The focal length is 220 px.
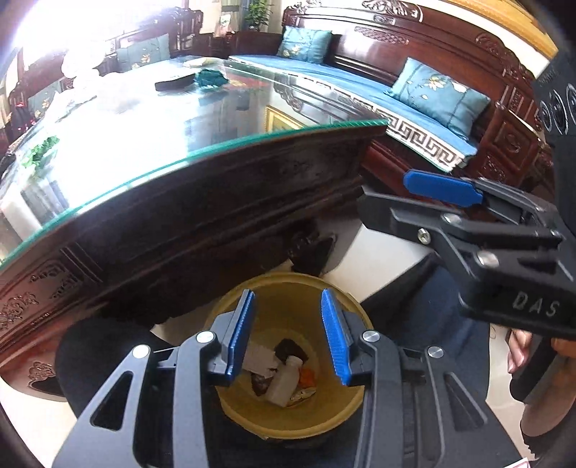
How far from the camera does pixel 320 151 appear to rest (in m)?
0.300

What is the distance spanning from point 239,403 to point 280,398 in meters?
0.150

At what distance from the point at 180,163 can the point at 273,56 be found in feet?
5.847

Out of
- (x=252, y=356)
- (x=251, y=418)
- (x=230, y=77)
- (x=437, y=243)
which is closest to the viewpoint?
(x=437, y=243)

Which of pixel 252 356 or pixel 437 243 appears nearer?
pixel 437 243

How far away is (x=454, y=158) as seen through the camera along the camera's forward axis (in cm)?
51.8

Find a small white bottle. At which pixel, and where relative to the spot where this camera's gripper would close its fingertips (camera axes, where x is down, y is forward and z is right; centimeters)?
(286,382), offset (30.8, 32.5, -0.6)

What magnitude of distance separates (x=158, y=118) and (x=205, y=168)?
13.7cm

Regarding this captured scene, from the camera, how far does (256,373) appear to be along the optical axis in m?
0.472

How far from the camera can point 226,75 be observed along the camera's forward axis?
0.398m

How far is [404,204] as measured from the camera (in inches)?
3.42

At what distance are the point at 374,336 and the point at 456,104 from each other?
114.0 cm

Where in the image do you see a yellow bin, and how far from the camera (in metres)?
(288,421), 0.310 metres

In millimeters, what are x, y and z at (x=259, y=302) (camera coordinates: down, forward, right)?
(123, 418, -58)

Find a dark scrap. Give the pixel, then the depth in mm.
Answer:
(290, 349), 526 mm

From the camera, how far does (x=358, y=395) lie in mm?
277

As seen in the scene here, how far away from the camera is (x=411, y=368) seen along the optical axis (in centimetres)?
5.4

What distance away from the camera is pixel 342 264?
72.5cm

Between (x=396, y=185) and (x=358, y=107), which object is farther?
(x=396, y=185)

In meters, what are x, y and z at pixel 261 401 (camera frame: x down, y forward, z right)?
(0.383, 0.421, -0.066)
